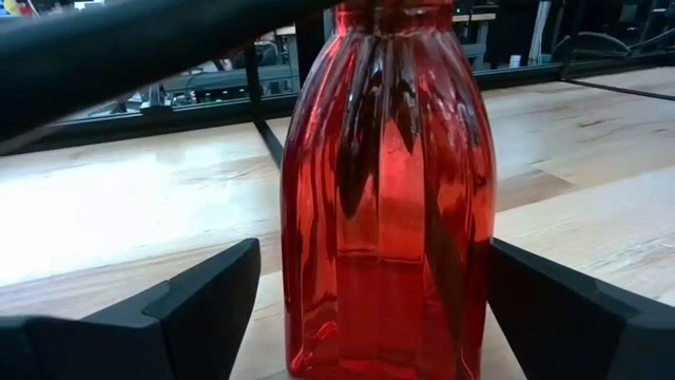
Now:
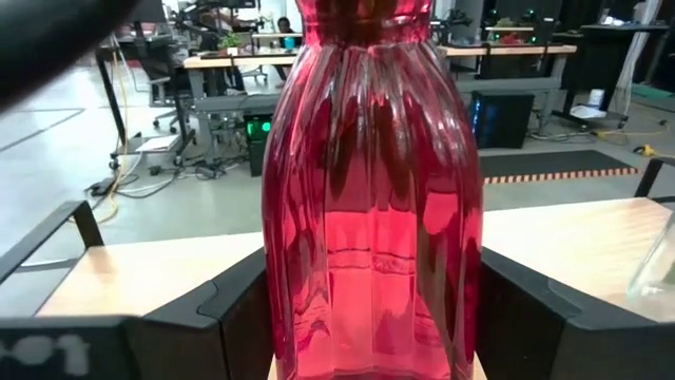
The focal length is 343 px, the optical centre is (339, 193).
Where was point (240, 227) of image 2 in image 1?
hidden
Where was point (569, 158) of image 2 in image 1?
hidden
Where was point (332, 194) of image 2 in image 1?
moved
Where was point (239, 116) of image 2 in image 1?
[190, 95]
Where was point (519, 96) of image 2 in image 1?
hidden
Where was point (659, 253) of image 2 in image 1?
out of view
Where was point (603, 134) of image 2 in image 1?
hidden
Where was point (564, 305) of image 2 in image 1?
on the gripper
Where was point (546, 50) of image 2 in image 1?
[470, 18]
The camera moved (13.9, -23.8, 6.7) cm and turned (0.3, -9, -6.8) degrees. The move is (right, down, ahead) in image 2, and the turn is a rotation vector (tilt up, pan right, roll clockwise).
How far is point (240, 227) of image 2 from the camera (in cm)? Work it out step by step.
In image 1: hidden, so can't triangulate
Depth by eye ≈ 206.4 cm
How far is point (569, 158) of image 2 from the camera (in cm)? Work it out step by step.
In image 1: hidden, so can't triangulate
Depth by eye ≈ 284.2 cm
